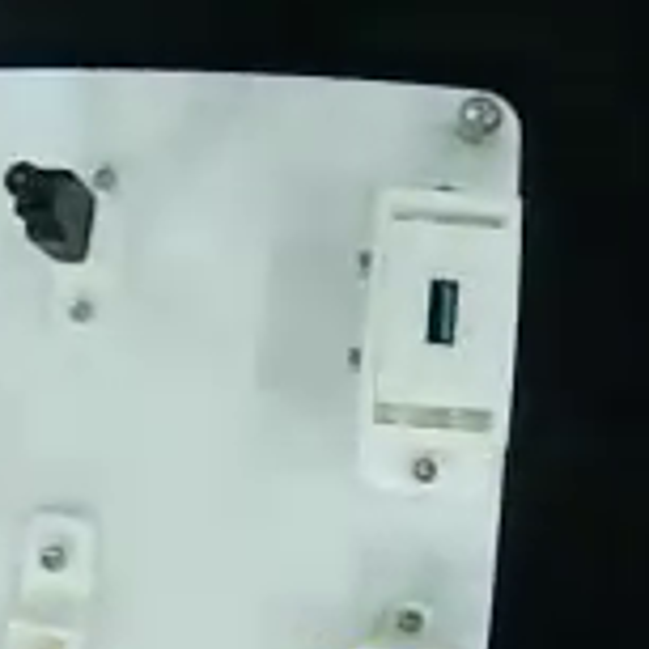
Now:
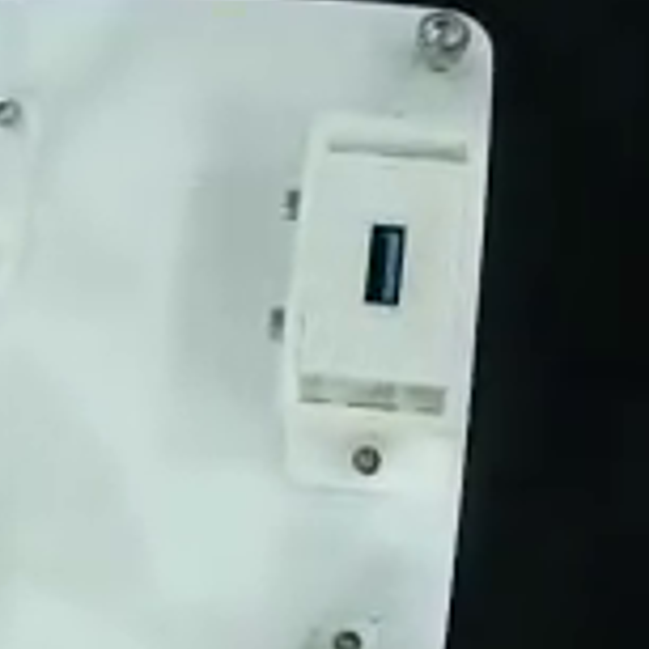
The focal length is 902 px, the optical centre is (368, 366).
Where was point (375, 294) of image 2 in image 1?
[435, 336]
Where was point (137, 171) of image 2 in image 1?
[223, 231]
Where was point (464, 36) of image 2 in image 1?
[497, 116]
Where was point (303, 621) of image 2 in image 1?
[375, 607]
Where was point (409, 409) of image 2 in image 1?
[461, 428]
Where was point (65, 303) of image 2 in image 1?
[165, 344]
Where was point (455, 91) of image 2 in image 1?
[488, 161]
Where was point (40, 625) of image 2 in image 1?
[148, 618]
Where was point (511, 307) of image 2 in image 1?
[539, 342]
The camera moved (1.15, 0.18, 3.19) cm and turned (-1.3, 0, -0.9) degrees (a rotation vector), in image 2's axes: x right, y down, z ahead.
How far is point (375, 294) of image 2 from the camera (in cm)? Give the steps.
Same point in image 1: (435, 336)
Lens distortion: small
Corrected for the turn = (435, 336) rotated by (1.3, 0, 0.9) degrees = (436, 317)
Shift in x = 436 − 375 = 61 px
Pixels from centre = 436 − 368 = 68 px
Depth = (focal length × move right − pixels from centre × move ahead) / shift = (902 × 1.15 − 68 × 3.19) / 61 = (1037.3 − 216.92) / 61 = 820.38 / 61 = 13.4 cm
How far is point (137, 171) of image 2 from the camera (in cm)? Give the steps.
Same point in image 1: (223, 231)
Lens distortion: too large to triangulate
Depth ≈ 15.8 cm
